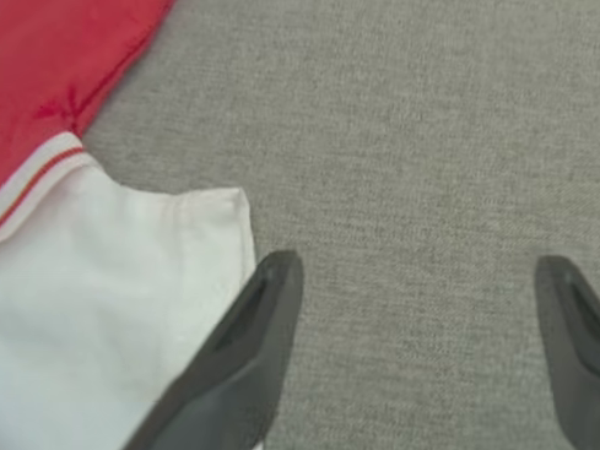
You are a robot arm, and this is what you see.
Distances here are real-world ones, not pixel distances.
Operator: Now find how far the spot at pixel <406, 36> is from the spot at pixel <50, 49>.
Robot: about 12.3 cm
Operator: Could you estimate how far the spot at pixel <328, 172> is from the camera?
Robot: about 18.3 cm
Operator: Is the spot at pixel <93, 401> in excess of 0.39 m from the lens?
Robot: no
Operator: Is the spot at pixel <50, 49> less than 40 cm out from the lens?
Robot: yes
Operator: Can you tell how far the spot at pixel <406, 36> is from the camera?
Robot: about 21.1 cm
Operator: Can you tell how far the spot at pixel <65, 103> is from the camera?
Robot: about 20.3 cm
